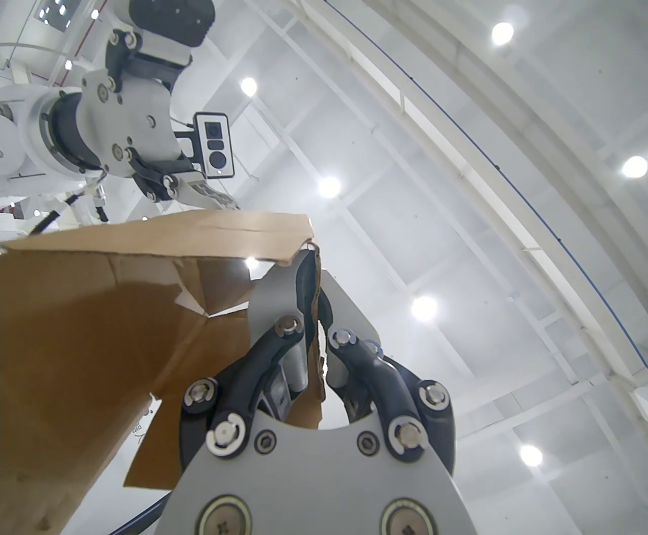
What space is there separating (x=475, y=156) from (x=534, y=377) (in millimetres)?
6069

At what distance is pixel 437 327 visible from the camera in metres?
7.243

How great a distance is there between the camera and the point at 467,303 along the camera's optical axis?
6.784 metres

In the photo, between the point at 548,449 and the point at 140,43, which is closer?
the point at 140,43

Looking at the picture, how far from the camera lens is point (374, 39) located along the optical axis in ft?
18.082

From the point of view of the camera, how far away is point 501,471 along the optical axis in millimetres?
6738

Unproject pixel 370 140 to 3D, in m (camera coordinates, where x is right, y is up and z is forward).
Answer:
(1.628, 3.941, 7.053)

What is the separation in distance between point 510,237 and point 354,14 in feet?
21.557

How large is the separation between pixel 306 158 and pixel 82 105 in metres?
8.470

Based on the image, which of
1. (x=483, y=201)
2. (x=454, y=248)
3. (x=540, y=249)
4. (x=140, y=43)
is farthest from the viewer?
(x=454, y=248)

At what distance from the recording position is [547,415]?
5.974 metres

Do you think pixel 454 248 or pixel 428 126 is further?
pixel 454 248

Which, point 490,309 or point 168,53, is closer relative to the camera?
point 168,53

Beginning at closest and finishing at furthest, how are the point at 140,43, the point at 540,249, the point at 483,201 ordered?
the point at 140,43, the point at 540,249, the point at 483,201

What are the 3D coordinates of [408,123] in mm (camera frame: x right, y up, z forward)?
(2229, 3630, 5695)

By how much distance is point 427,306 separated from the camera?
7266 millimetres

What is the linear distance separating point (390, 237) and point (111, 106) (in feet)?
25.501

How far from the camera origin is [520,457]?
645.9 cm

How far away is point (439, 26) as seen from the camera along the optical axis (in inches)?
174.20

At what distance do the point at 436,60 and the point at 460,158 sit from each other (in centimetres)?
239.7

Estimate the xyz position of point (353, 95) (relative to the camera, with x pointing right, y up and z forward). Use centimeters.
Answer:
(109.0, 514.4, 679.6)

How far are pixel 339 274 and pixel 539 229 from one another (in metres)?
5.206

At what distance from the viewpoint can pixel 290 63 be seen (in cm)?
732.2
